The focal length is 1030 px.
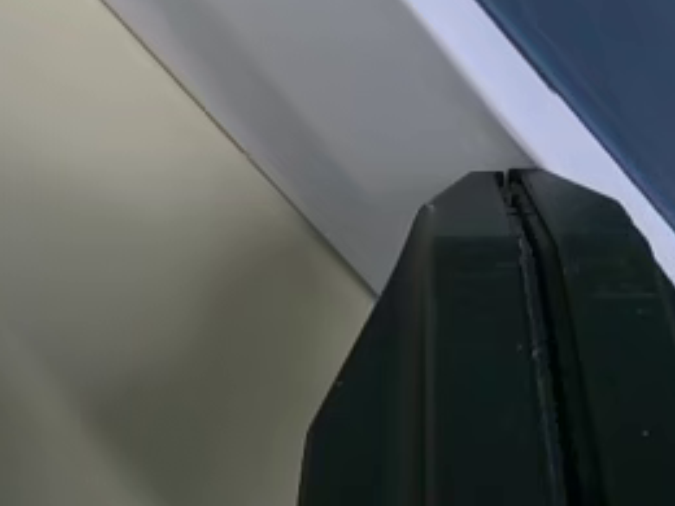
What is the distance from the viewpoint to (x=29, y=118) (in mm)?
121

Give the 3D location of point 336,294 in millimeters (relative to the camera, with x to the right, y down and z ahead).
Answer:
(0, 5, 128)

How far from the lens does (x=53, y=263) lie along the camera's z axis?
0.365 feet

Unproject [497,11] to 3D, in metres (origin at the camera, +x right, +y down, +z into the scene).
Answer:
(0.017, -0.025, 0.104)

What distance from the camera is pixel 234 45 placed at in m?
0.12

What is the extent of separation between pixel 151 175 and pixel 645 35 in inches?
2.42

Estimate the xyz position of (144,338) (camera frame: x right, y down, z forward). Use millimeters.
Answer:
(-20, 9, 112)

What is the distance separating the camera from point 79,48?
0.427 feet

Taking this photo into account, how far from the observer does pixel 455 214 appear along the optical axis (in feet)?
0.27

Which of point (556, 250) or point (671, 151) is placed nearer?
point (556, 250)

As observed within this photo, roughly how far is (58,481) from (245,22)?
2.03 inches

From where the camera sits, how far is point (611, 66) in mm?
110

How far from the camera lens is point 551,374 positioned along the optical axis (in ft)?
0.21

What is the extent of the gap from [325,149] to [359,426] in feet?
0.18

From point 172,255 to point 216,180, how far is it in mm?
13

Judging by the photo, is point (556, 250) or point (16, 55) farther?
point (16, 55)

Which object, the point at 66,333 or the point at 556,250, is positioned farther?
the point at 66,333

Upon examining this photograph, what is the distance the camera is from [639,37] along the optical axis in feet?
0.38

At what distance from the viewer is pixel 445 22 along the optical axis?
0.324 ft

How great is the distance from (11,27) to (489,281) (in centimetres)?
8.1

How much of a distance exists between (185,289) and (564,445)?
64mm
